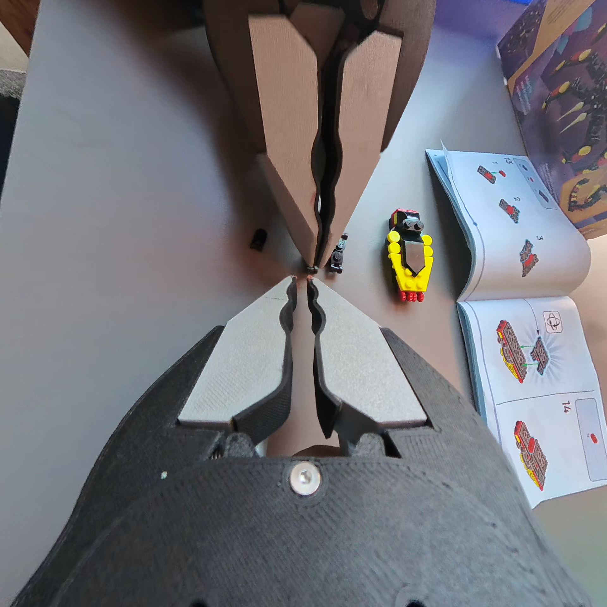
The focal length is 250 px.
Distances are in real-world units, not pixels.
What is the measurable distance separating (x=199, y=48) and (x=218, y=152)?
8.4 cm

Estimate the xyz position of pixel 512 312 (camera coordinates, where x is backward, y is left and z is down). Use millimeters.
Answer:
(-184, -151, 7)

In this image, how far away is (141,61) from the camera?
172 mm

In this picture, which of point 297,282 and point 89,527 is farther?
point 297,282

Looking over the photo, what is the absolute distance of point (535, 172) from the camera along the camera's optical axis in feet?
0.71

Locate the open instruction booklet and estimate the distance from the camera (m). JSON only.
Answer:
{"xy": [525, 312], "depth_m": 0.186}

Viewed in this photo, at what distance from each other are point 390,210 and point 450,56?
0.575 ft

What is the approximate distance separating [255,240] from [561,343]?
234 mm

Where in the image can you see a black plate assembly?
(334,259)

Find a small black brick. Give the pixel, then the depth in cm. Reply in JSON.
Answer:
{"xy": [259, 239], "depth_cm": 16.0}

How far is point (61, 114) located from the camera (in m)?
0.15

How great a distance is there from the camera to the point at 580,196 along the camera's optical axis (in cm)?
19.1

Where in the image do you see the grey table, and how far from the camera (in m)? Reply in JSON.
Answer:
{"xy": [115, 164], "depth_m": 0.156}

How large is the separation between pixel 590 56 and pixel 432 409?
0.29 m

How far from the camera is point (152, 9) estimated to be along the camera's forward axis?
0.18m

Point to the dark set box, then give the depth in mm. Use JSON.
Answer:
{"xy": [565, 98], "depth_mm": 195}

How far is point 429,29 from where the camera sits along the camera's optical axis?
0.342 feet

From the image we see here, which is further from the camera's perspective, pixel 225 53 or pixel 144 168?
pixel 144 168

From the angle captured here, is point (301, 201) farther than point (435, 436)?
Yes

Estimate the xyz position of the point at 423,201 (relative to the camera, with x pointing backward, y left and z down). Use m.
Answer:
(-0.195, -0.092, -0.078)

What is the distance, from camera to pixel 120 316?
14.1 centimetres

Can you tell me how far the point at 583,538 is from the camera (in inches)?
6.58
